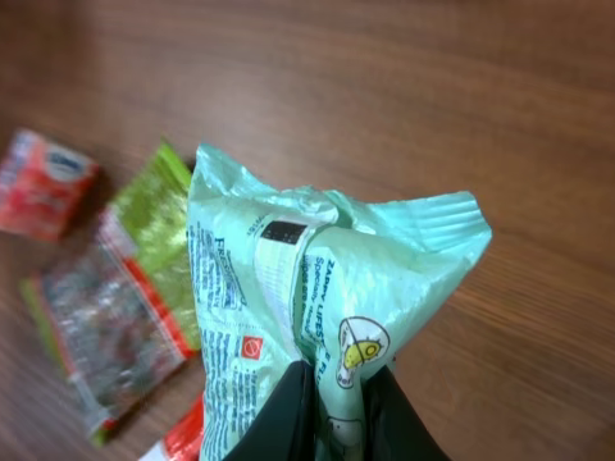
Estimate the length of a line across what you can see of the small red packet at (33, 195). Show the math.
Physical span ~ 7.1 cm
Edge pixels: (13, 232), (60, 146)
Span in pixels = sqrt((60 - 13)**2 + (232 - 146)**2) = 98 px
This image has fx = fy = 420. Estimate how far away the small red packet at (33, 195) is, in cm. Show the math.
Distance = focal length * physical span / span in pixels = 420 * 7.1 / 98 = 30.4 cm
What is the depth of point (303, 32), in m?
0.315
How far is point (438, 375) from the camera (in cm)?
23.5
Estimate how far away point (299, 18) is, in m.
0.320
